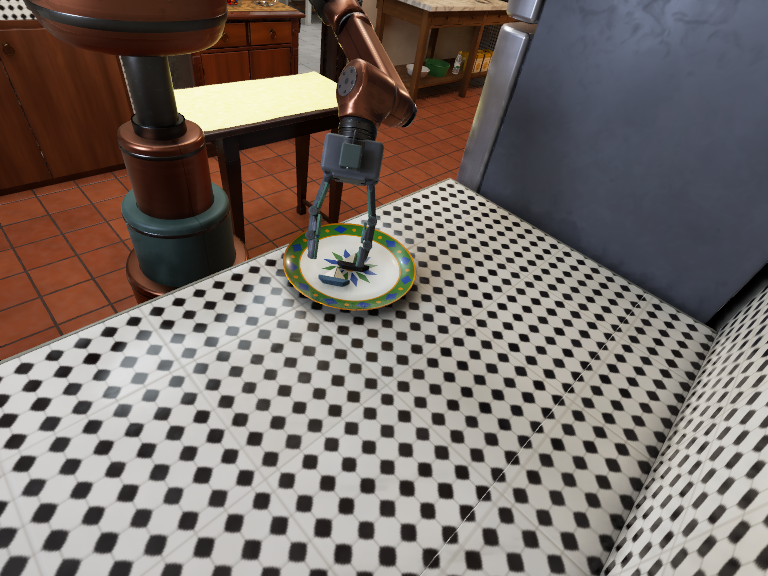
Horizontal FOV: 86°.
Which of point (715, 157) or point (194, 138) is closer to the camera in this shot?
point (715, 157)

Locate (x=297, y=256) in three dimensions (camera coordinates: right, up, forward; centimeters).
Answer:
(-15.6, 5.7, 74.3)

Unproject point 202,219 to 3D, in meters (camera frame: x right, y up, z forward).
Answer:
(-0.521, 0.196, 1.182)

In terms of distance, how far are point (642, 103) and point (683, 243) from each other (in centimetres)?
28.1

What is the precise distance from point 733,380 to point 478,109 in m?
0.770

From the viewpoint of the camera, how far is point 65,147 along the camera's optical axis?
224.0 centimetres

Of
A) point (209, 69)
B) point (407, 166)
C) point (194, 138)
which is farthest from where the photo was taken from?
point (407, 166)

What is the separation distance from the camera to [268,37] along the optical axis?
261.2 cm

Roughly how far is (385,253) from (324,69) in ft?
12.921

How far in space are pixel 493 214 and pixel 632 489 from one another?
0.630 meters

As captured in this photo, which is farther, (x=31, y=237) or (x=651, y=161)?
(x=31, y=237)

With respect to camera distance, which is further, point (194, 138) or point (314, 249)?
point (194, 138)

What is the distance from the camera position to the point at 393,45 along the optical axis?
427.0cm

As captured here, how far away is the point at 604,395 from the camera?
637 mm

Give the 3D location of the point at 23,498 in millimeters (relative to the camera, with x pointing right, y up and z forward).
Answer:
(-373, -218, 426)

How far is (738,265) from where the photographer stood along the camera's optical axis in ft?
2.500

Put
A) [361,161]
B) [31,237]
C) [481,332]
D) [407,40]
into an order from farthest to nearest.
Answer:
1. [407,40]
2. [31,237]
3. [481,332]
4. [361,161]

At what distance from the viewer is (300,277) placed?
70.5 cm

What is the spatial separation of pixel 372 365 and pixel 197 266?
86.1 centimetres

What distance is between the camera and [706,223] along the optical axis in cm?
77.0

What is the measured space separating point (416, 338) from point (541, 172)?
1.808 ft

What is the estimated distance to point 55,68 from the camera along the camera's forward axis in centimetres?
202.5

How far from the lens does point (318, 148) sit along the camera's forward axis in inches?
122.94
